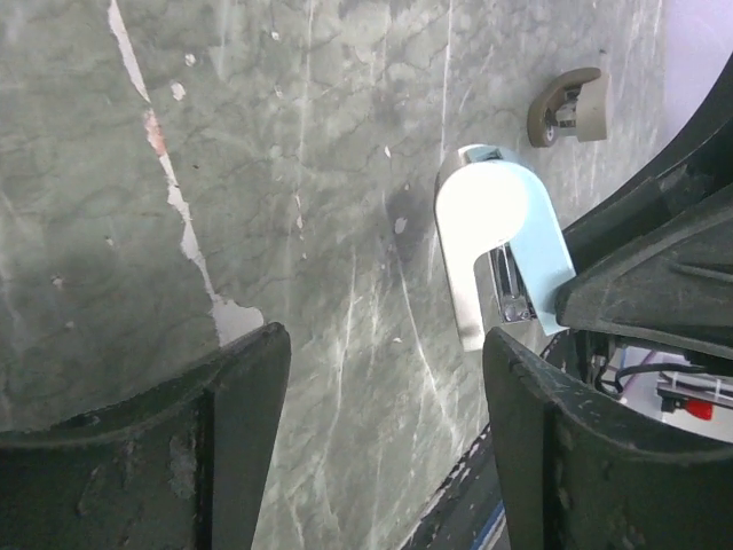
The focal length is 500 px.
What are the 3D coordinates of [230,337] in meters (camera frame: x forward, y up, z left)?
(0.143, -0.018, 0.038)

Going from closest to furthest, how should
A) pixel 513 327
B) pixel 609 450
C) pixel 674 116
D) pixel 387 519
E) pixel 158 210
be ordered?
pixel 609 450 → pixel 158 210 → pixel 387 519 → pixel 513 327 → pixel 674 116

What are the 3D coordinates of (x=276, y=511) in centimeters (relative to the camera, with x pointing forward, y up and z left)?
(16.2, -7.7, 2.9)

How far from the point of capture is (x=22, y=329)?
0.345ft

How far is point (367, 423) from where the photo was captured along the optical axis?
193mm

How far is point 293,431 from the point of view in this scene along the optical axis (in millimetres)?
165

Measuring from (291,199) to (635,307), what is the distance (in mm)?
110

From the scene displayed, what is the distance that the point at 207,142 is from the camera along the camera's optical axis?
0.430 ft

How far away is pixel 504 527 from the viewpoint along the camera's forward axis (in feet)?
0.982

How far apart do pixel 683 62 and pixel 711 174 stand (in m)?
0.528

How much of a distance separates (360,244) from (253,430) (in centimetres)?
8.1

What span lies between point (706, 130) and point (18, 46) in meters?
0.194

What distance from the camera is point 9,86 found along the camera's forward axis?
9.9 cm

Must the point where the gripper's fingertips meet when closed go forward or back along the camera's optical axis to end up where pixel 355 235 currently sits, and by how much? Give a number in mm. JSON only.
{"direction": "forward", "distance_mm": 28}

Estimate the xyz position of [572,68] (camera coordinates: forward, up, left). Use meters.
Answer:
(0.319, 0.138, -0.137)

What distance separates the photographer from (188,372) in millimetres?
105

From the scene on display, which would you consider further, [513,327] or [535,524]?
[513,327]

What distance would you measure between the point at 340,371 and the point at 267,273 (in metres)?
0.049

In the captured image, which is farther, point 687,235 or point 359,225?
point 359,225

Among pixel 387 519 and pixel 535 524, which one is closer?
pixel 535 524

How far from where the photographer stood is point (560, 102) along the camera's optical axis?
0.281m

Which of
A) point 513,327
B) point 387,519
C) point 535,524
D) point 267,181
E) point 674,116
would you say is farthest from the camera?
point 674,116

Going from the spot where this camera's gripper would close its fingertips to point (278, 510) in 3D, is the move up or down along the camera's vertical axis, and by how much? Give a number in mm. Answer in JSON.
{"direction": "down", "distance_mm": 59}

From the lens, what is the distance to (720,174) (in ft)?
0.529

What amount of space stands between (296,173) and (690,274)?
123mm

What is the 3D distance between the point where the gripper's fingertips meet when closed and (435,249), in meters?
0.077

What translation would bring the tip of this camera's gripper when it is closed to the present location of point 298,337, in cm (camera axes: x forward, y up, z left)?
(1.2, -0.2, 2.7)
